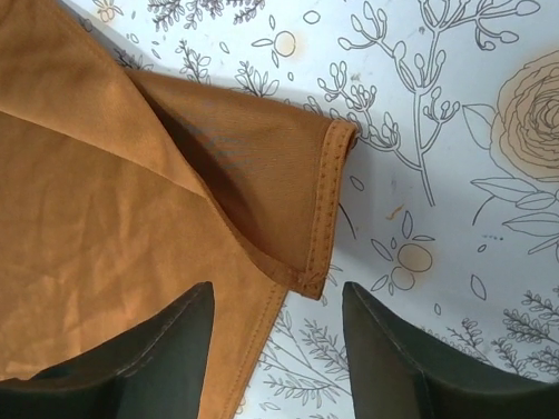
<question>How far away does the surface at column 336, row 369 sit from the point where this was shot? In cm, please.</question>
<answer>about 19.4 cm</answer>
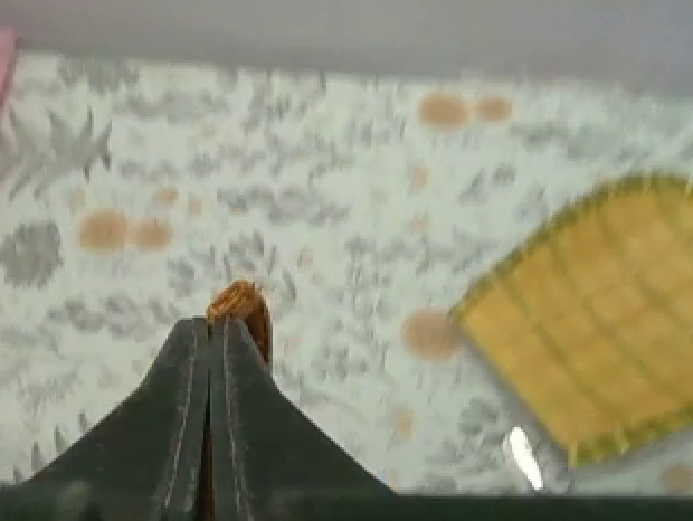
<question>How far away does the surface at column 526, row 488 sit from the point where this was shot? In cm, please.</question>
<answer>about 57.5 cm</answer>
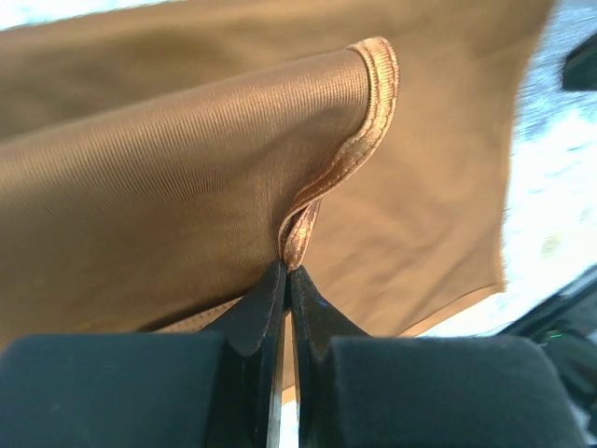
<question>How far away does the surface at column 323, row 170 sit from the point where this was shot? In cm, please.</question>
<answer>about 13.6 cm</answer>
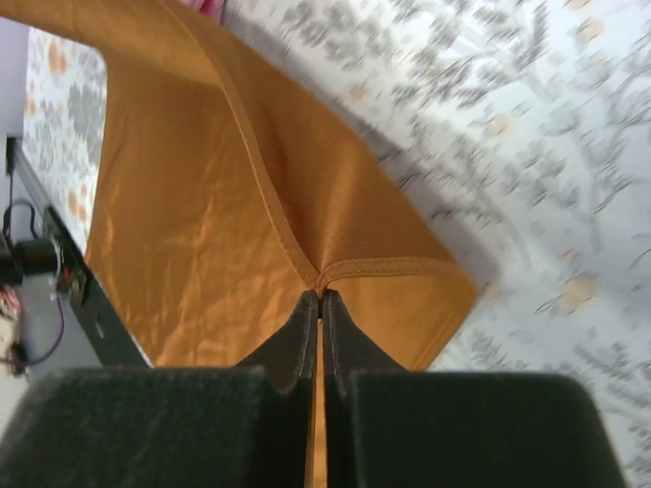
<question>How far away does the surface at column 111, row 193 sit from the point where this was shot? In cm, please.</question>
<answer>about 52.1 cm</answer>
